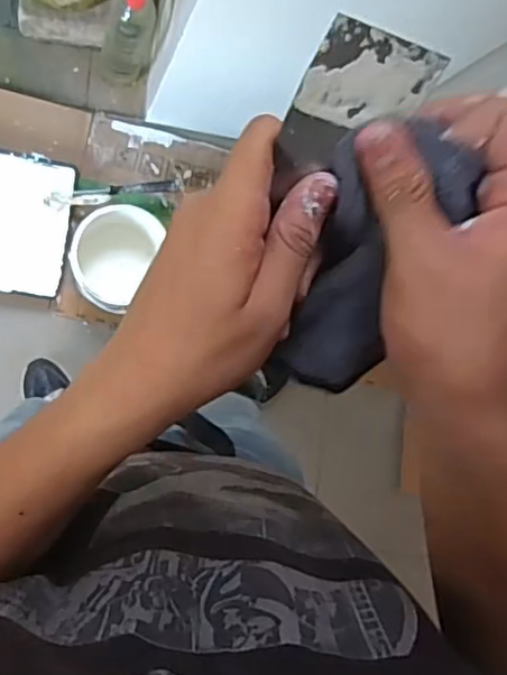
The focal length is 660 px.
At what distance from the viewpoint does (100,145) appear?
1352 millimetres

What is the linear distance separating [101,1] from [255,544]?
1.24 meters

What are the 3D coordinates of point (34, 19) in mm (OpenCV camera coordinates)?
(-439, -632, 1251)

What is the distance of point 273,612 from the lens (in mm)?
304

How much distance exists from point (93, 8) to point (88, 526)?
47.43 inches

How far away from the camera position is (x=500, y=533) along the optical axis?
0.33 meters

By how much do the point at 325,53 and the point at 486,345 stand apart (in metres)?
0.12

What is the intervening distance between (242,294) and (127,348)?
56 millimetres

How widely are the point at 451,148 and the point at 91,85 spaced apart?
4.152ft

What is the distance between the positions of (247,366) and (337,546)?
15.2 cm

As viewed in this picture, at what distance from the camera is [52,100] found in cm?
134.3

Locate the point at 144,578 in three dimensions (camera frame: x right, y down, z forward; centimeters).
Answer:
(-5.4, 11.4, 31.1)

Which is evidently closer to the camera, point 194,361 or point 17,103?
point 194,361

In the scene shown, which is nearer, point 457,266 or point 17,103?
point 457,266

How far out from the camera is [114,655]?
26.3cm

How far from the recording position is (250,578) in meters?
0.33

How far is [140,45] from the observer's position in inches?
49.34

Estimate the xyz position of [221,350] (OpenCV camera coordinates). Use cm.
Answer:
(-1.5, 0.5, 26.2)

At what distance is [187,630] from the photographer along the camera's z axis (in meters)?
0.29

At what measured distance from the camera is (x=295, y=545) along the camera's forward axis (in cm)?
36.7
